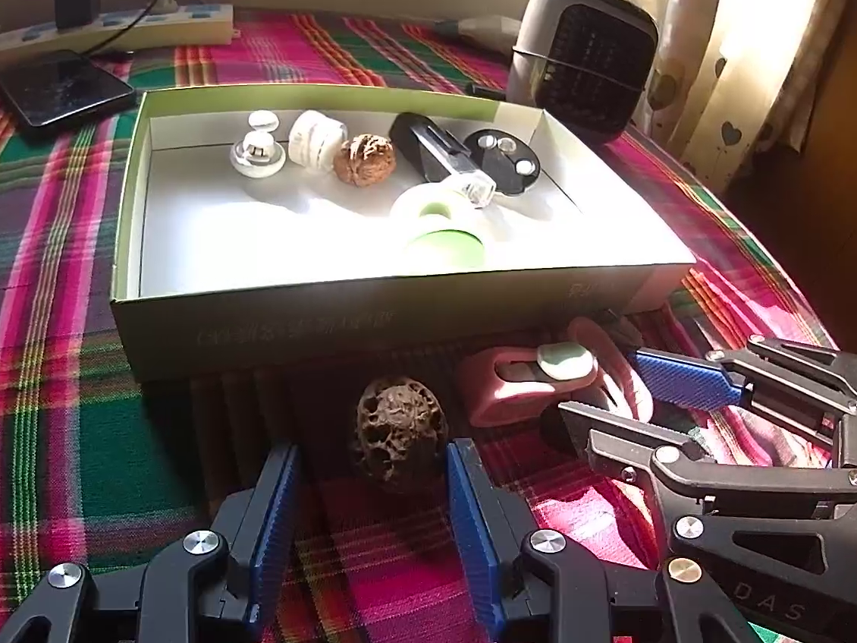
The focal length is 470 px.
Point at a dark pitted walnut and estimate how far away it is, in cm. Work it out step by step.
Location: (365, 161)
Edges: (334, 160), (395, 160)
Span in pixels = 395 − 334 = 61 px
Physical span ≈ 2.8 cm
Depth = focal length × physical span ÷ span in pixels = 470 × 2.8 ÷ 61 = 21.6 cm
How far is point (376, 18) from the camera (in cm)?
49.9
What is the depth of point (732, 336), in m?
0.220
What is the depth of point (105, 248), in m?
0.166
